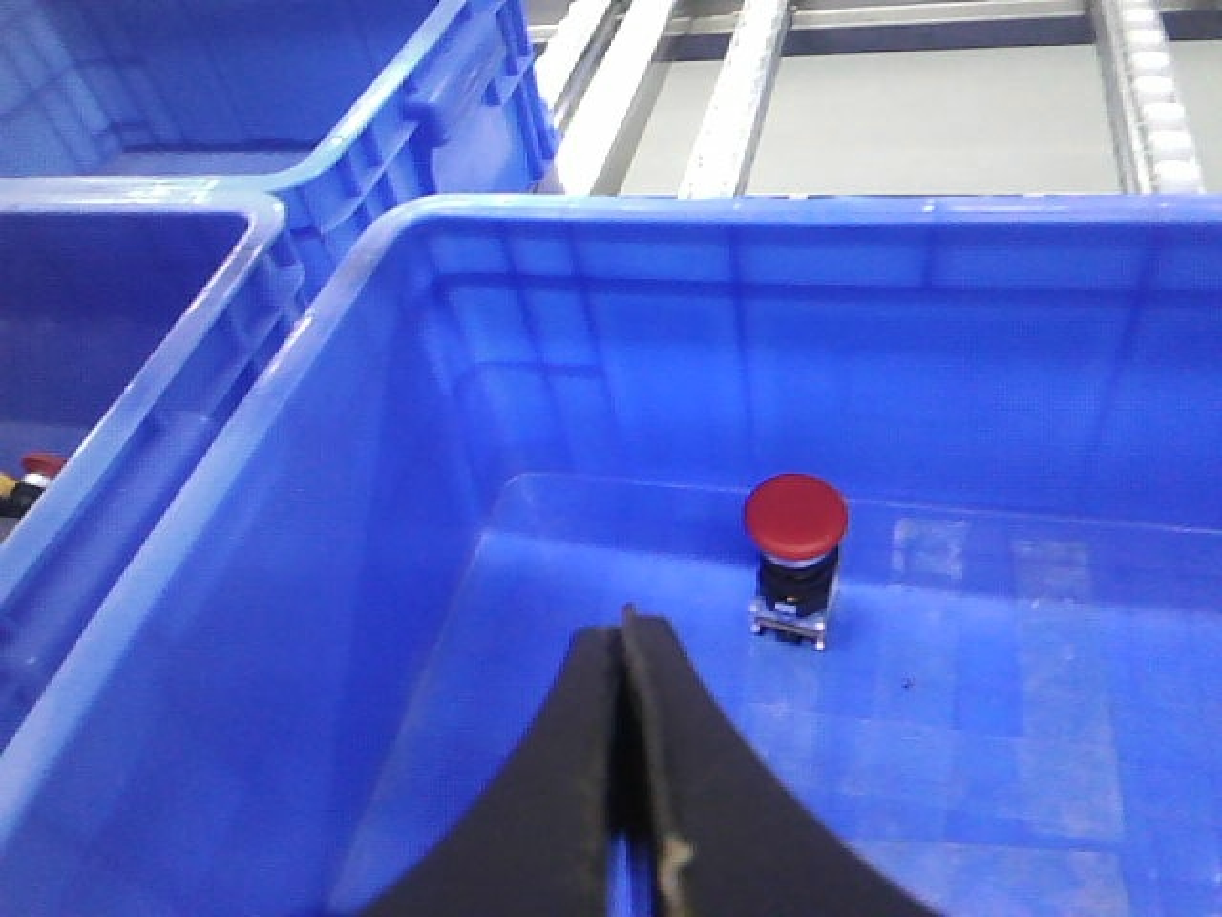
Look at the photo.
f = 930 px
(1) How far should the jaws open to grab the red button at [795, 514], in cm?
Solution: Roughly 3.7 cm
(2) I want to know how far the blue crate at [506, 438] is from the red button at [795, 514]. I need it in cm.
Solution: Roughly 16.4 cm
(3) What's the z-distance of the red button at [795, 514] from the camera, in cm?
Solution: Roughly 34.8 cm
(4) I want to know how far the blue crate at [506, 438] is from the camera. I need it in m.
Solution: Roughly 0.455 m
